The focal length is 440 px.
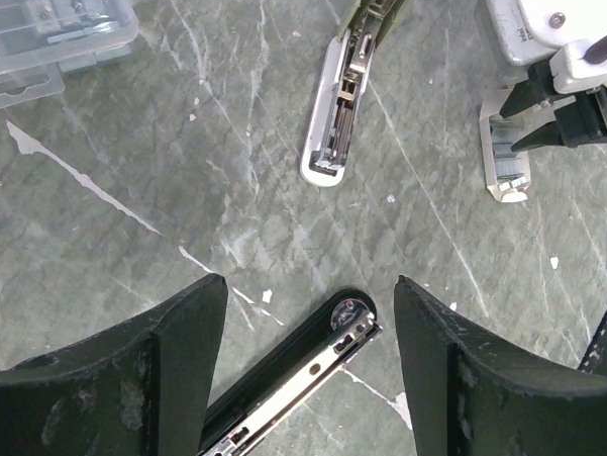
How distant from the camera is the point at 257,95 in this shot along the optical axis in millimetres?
289

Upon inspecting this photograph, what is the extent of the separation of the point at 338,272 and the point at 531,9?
0.617 feet

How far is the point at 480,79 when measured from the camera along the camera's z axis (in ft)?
1.123

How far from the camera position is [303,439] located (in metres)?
0.284

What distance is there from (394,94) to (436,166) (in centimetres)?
6.2

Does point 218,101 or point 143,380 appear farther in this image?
point 218,101

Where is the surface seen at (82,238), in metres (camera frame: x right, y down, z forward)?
(-0.126, 0.006, 0.255)

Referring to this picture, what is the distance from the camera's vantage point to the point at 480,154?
13.32 inches

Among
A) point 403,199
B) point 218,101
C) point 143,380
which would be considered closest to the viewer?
point 143,380

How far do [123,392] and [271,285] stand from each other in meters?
0.209

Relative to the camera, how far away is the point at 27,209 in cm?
24.8

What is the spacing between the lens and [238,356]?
276 millimetres

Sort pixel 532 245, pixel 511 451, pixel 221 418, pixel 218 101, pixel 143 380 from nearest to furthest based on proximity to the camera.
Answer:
1. pixel 511 451
2. pixel 143 380
3. pixel 221 418
4. pixel 218 101
5. pixel 532 245

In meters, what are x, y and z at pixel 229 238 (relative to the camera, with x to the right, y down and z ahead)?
(-0.046, 0.006, 0.279)

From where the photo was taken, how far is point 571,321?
35.5cm

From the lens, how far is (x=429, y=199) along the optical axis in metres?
0.322

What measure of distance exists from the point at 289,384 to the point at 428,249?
0.142m

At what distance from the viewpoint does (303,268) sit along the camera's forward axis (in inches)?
11.47

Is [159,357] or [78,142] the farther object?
[78,142]

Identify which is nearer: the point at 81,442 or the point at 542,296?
the point at 81,442

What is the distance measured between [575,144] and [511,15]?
0.088 metres

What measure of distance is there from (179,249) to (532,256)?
0.275 meters

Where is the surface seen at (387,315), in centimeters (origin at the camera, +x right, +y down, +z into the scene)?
(6.0, 6.2, 30.7)
